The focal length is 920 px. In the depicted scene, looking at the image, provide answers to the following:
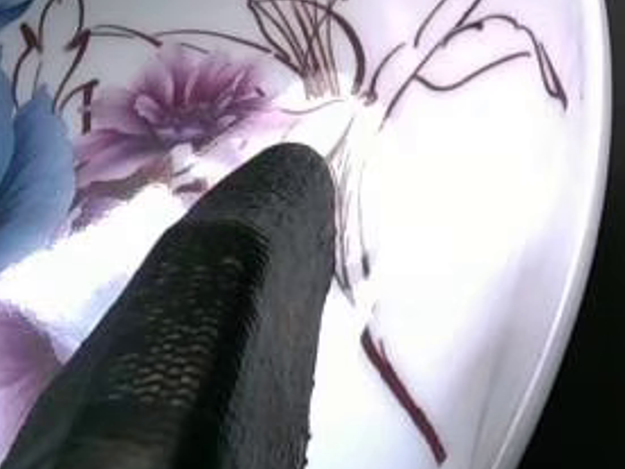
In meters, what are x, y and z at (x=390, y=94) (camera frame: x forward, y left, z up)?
(0.132, -0.011, 0.020)

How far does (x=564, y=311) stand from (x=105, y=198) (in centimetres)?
8.4

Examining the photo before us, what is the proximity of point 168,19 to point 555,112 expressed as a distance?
0.255 ft

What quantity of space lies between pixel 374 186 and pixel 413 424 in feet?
0.112

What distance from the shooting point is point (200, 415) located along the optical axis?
64mm

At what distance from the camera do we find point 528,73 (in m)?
0.109

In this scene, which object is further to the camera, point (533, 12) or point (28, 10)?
point (28, 10)

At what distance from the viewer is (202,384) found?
66 mm

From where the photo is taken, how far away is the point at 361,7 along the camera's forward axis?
0.455ft

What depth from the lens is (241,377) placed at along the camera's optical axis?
0.069 m

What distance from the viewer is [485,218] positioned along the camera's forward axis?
0.373 ft

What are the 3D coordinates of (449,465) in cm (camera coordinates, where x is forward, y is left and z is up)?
(10.5, -1.5, -2.5)

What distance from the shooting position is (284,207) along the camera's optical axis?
86 mm

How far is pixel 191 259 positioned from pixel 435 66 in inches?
2.44

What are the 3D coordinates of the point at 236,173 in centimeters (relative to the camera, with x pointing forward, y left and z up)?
(9.5, 0.7, 0.6)

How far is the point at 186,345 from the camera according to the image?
6.9 centimetres

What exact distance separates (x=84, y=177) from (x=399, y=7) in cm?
5.5

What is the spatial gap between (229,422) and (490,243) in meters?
0.054

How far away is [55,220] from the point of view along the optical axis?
0.147 metres
